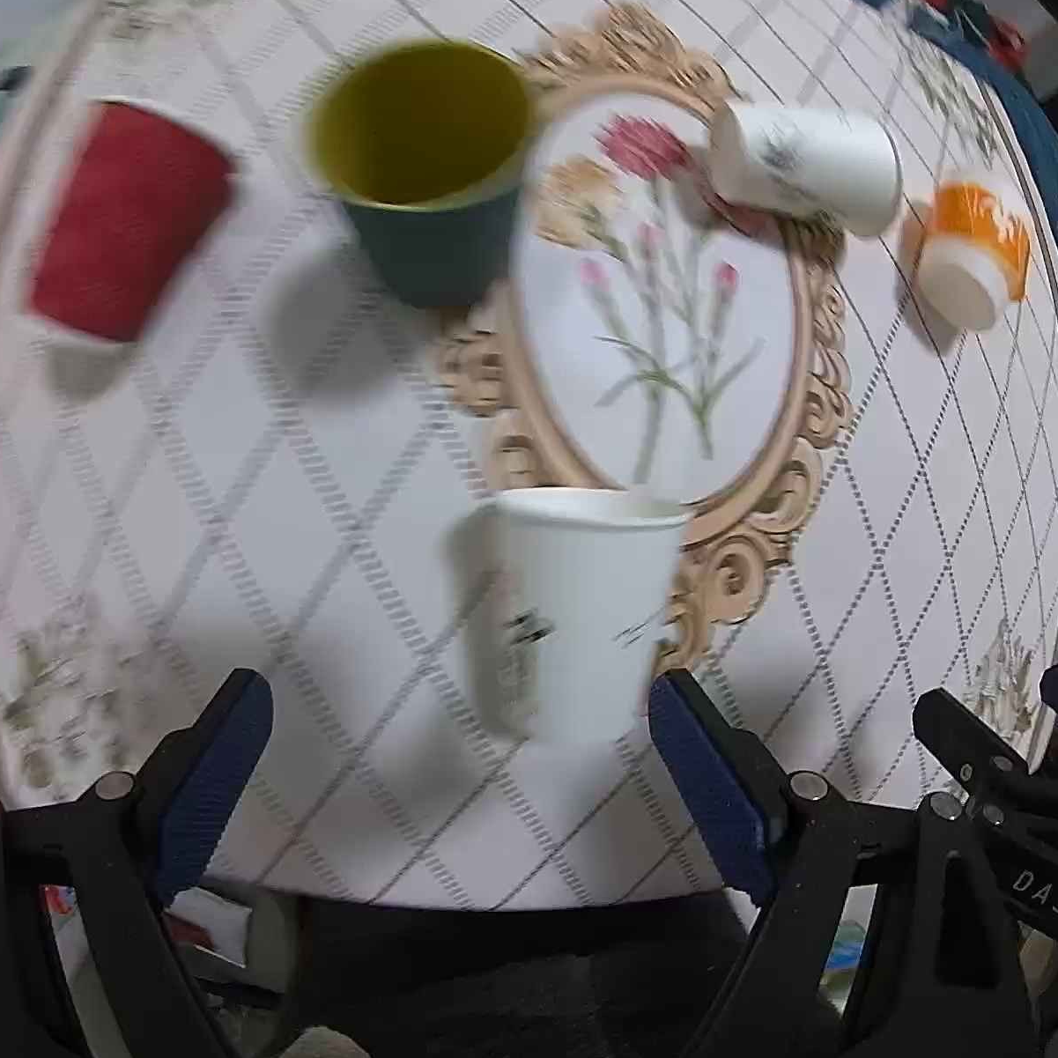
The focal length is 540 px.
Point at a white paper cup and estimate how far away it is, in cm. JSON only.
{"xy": [577, 612], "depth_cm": 18.6}
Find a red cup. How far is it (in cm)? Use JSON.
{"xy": [128, 216], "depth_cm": 18.2}
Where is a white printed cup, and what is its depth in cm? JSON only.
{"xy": [806, 163], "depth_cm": 17.6}
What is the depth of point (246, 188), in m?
0.243
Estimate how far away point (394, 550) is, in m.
0.252
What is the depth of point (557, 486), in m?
0.248
